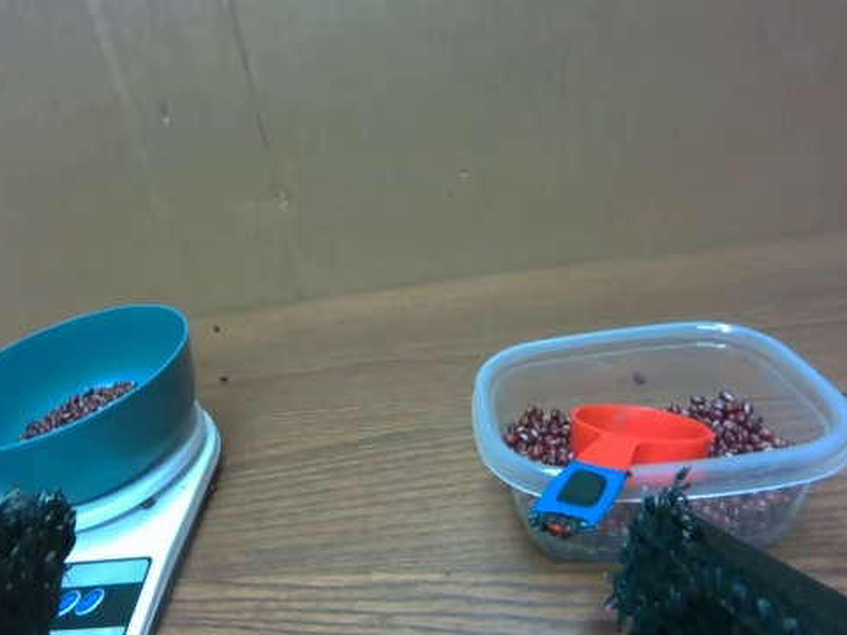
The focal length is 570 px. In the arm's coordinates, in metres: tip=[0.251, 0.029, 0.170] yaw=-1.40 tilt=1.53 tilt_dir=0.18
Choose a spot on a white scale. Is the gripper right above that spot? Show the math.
White scale: pixel (136, 522)
Spot straight below the gripper: below the image
Offset right in the image ≈ -0.167 m
Offset up in the image ≈ 0.179 m
Image right, in the arm's axes = (cos(yaw), sin(yaw)) = (cos(-1.40), sin(-1.40)) = (0.170, -0.985)
Image up, in the arm's axes = (-sin(yaw), cos(yaw)) = (0.985, 0.170)
Move = offset right · image right + offset up · image up = -0.167 · (0.170, -0.985) + 0.179 · (0.985, 0.170) = (0.148, 0.195) m
New position = tip + move = (0.251, 0.029) + (0.148, 0.195) = (0.399, 0.224) m
Distance to move = √(0.148² + 0.195²) = 0.245 m
Lined up (within 0.02 m)? 0.245 ≥ 0.02, so no
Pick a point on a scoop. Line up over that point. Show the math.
Scoop: pixel (627, 434)
Spot straight below the gripper: below the image
Offset right in the image ≈ 0.109 m
Offset up in the image ≈ 0.156 m
Image right, in the arm's axes = (cos(yaw), sin(yaw)) = (cos(-1.40), sin(-1.40)) = (0.170, -0.985)
Image up, in the arm's axes = (-sin(yaw), cos(yaw)) = (0.985, 0.170)
Move = offset right · image right + offset up · image up = 0.109 · (0.170, -0.985) + 0.156 · (0.985, 0.170) = (0.172, -0.081) m
New position = tip + move = (0.251, 0.029) + (0.172, -0.081) = (0.423, -0.052) m
Distance to move = √(0.172² + (-0.081)²) = 0.190 m
Lined up already (within 0.02 m)? 0.190 ≥ 0.02, so no
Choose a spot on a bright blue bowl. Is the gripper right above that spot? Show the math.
Bright blue bowl: pixel (120, 344)
Spot straight below the gripper: below the image
Offset right in the image ≈ -0.212 m
Offset up in the image ≈ 0.319 m
Image right, in the arm's axes = (cos(yaw), sin(yaw)) = (cos(-1.40), sin(-1.40)) = (0.170, -0.985)
Image up, in the arm's axes = (-sin(yaw), cos(yaw)) = (0.985, 0.170)
Move = offset right · image right + offset up · image up = -0.212 · (0.170, -0.985) + 0.319 · (0.985, 0.170) = (0.278, 0.263) m
New position = tip + move = (0.251, 0.029) + (0.278, 0.263) = (0.529, 0.292) m
Distance to move = √(0.278² + 0.263²) = 0.383 m
Lined up (within 0.02 m)? 0.383 ≥ 0.02, so no
